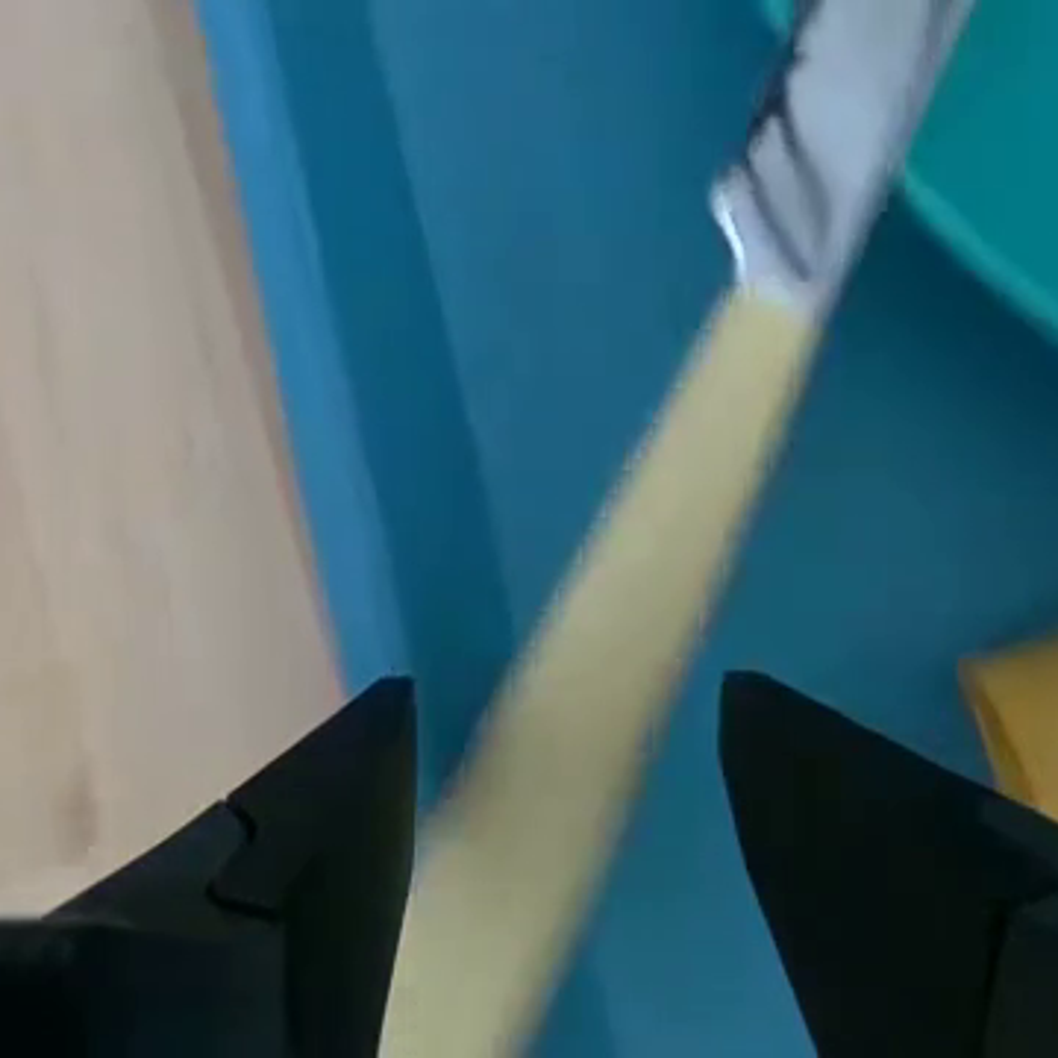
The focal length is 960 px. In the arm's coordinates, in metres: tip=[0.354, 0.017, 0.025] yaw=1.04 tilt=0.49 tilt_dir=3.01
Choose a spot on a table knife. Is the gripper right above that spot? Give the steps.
Table knife: pixel (656, 559)
Going straight down, the gripper lands at: (559, 706)
Offset right in the image ≈ 0.011 m
Offset up in the image ≈ 0.016 m
Image right, in the arm's axes = (cos(yaw), sin(yaw)) = (cos(1.04), sin(1.04)) = (0.506, 0.862)
Image up, in the arm's axes = (-sin(yaw), cos(yaw)) = (-0.862, 0.506)
Move = offset right × image right + offset up × image up = 0.011 × (0.506, 0.862) + 0.016 × (-0.862, 0.506) = (-0.008, 0.018) m
New position = tip + move = (0.354, 0.017) + (-0.008, 0.018) = (0.346, 0.035) m
Length of the move = √((-0.008)² + 0.018²) = 0.01970 m
Lined up (within 0.02 m)? 0.01970 < 0.02, so yes
